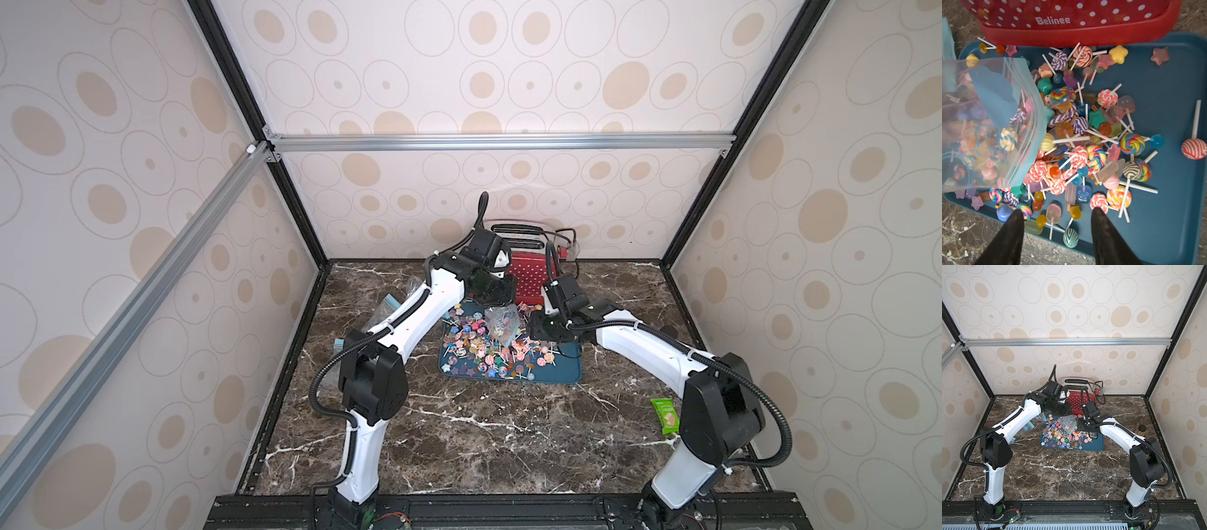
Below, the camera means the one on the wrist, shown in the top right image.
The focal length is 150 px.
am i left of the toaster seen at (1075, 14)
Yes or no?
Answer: yes
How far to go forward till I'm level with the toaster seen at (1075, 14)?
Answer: about 138 mm
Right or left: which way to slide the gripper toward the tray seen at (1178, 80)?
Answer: right
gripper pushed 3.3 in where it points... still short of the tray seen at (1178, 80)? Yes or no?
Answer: yes
